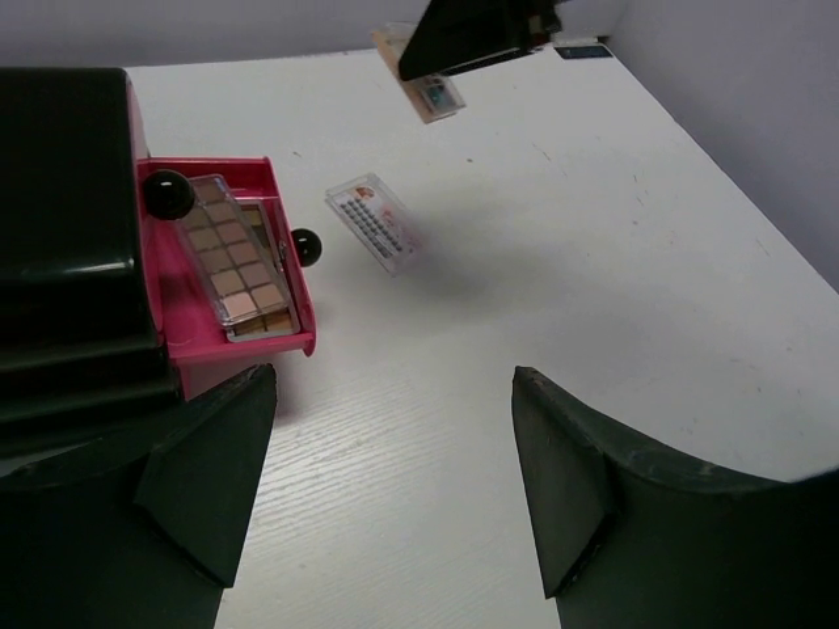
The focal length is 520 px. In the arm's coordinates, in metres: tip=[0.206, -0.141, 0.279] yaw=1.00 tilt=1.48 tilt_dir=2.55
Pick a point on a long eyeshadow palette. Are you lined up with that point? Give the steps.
Long eyeshadow palette: pixel (245, 288)
Where the gripper would land if it went straight down: (309, 547)
Gap right in the image ~ -0.071 m
Gap up in the image ~ 0.151 m
Image right, in the arm's axes = (cos(yaw), sin(yaw)) = (cos(1.00), sin(1.00)) = (0.540, 0.841)
Image up, in the arm's axes = (-sin(yaw), cos(yaw)) = (-0.841, 0.540)
Move = gap right * image right + gap up * image up = -0.071 * (0.540, 0.841) + 0.151 * (-0.841, 0.540) = (-0.165, 0.022) m
Goal = tip + move = (0.206, -0.141) + (-0.165, 0.022) = (0.041, -0.119) m
Length of the move = sqrt((-0.165)**2 + 0.022**2) = 0.166 m
Lined up (within 0.02 m)? 0.166 >= 0.02, so no
